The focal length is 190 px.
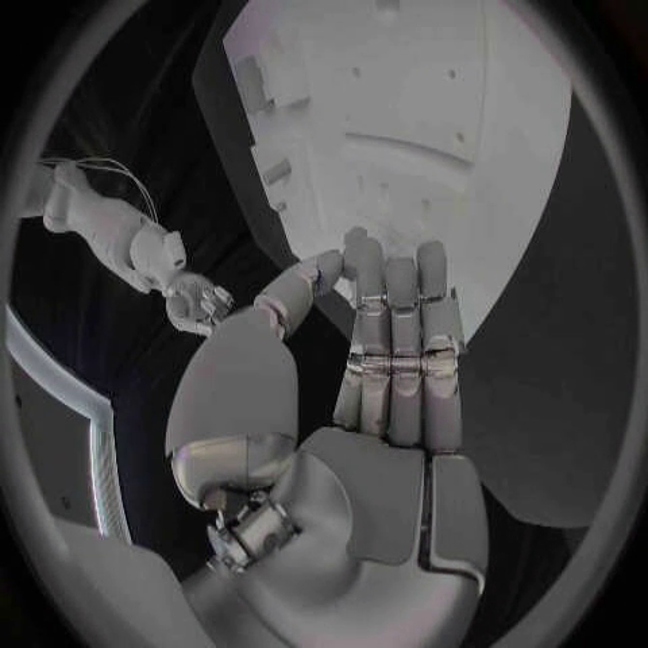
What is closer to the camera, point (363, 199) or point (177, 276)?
point (363, 199)

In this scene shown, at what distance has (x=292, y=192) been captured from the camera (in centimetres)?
23.8

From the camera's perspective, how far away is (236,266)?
125.9 cm

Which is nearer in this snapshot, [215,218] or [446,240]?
[446,240]

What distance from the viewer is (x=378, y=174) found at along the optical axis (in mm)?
134

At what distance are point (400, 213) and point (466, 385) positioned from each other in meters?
0.20

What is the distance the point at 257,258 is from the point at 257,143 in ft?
3.84

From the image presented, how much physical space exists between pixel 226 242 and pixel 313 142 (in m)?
1.24

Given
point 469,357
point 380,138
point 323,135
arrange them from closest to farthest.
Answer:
point 380,138
point 323,135
point 469,357

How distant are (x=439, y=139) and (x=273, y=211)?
1.203ft

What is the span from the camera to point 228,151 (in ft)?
1.18

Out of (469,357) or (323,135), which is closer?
(323,135)

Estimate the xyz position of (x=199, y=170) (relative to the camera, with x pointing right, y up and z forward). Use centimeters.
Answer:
(-74.1, 69.7, 77.3)

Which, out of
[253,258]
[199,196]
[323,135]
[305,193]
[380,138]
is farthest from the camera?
[253,258]

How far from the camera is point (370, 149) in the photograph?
0.13 meters

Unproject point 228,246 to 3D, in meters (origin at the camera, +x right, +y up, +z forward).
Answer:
(-0.706, 0.435, 1.170)

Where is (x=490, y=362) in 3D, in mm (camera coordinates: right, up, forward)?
(173, -34, 153)

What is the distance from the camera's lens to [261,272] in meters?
1.35

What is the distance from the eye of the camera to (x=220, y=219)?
1.05 meters

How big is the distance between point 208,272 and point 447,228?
54.97 inches

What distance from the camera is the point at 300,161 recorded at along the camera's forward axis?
18.6cm

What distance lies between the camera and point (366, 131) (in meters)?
0.11

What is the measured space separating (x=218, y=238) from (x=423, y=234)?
1.33m
